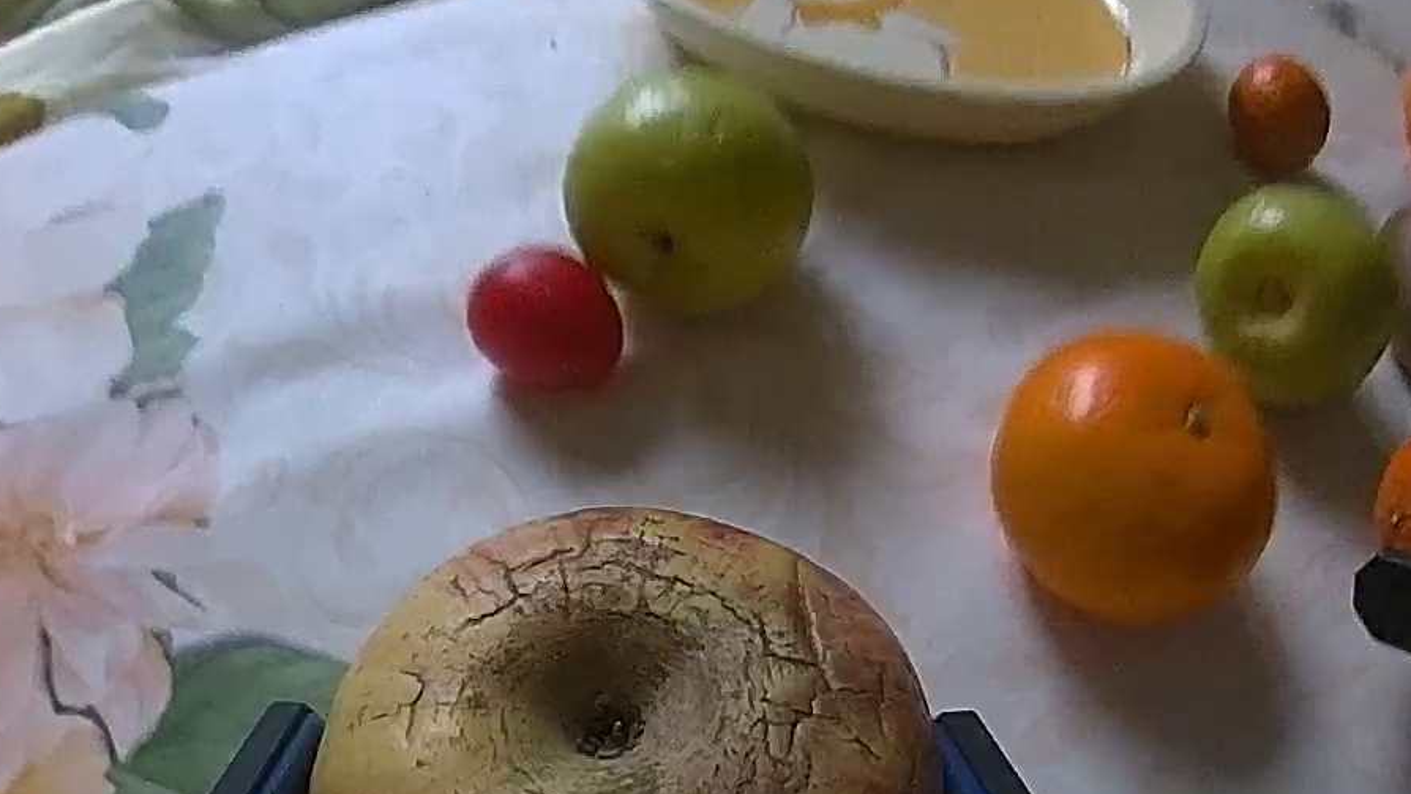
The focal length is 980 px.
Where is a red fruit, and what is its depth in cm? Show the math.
Location: (540, 316)
Opposite edges: (467, 318), (621, 318)
Size in the image = 621 - 467 = 154 px
True size ~ 3.2 cm
Depth = focal length * true size / size in the image = 980 * 3.2 / 154 = 20.4 cm
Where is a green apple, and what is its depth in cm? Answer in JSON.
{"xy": [690, 196], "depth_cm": 18.7}
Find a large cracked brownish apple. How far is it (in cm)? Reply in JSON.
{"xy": [628, 780], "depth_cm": 8.8}
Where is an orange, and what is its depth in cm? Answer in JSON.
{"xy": [1127, 452], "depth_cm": 15.1}
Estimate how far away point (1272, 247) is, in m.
0.18
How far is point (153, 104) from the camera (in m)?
0.28
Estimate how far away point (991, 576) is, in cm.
18.5
